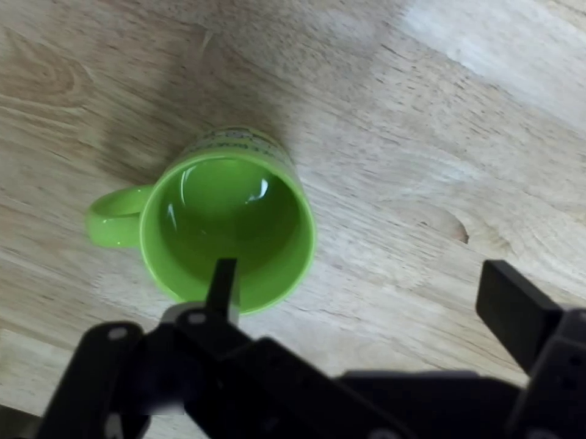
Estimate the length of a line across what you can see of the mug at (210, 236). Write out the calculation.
Actual span ≈ 8.4 cm
Edges: (150, 274), (299, 182)
Span in pixels = √((299 − 150)² + (274 − 182)²) = 175 px
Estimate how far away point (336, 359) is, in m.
0.358
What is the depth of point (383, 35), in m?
0.276
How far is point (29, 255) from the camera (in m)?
0.314
